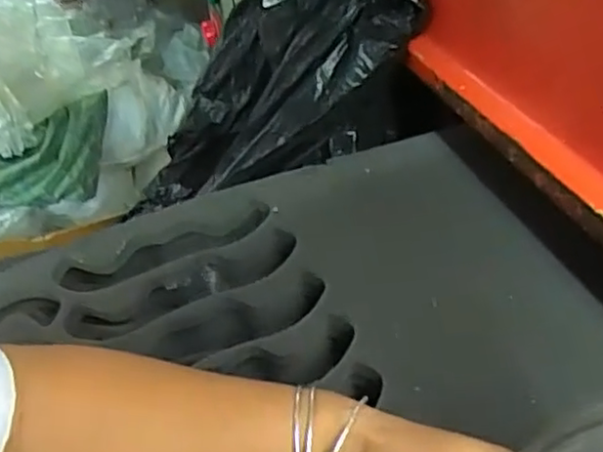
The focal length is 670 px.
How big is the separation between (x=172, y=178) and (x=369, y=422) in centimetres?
77.0

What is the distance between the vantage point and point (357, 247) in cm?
58.1

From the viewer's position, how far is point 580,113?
1.686 ft

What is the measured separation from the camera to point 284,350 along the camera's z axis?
0.503 m

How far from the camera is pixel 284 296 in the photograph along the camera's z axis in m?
0.544

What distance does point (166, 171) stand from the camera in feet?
3.515

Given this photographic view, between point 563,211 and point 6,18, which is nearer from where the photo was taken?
point 563,211

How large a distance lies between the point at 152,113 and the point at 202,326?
3.629 feet

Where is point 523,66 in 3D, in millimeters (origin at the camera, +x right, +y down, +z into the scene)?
(183, -132, 562)

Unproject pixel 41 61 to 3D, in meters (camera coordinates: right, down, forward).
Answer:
(-0.495, -0.315, 1.255)

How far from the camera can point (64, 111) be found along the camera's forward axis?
1.310 m

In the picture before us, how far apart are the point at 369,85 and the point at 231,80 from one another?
8.52 inches

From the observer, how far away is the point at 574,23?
487 mm

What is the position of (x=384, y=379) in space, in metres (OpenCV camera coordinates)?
(0.058, 0.108, 0.480)

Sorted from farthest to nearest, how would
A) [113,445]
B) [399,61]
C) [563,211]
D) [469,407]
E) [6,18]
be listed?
[6,18]
[399,61]
[563,211]
[469,407]
[113,445]

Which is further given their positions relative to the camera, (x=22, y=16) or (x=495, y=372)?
(x=22, y=16)

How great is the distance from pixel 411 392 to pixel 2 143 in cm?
98.0

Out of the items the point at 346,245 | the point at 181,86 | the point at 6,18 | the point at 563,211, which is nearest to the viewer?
the point at 563,211

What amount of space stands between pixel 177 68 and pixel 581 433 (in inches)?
55.89

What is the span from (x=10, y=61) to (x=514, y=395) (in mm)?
1119

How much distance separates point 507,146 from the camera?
1.873ft

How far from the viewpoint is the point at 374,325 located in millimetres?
517

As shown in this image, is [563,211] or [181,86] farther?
[181,86]
